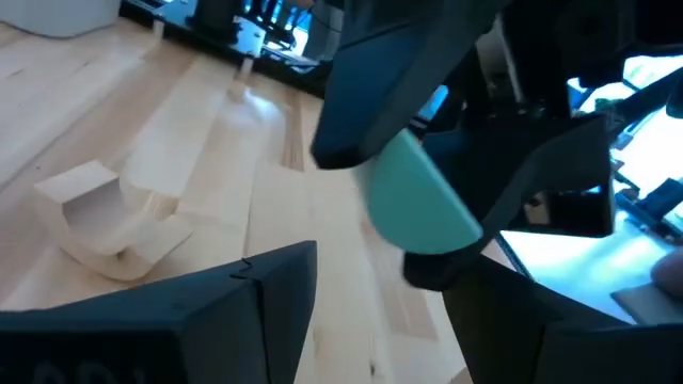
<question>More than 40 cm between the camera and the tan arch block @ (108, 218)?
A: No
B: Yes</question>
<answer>A</answer>
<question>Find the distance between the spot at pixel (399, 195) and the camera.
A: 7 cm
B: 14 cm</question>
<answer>A</answer>
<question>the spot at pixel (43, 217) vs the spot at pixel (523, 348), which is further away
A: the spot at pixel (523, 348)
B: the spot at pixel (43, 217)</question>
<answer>B</answer>
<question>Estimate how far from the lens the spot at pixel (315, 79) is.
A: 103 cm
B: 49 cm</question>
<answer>B</answer>
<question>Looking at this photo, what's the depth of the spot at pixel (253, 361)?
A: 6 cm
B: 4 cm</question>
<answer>A</answer>
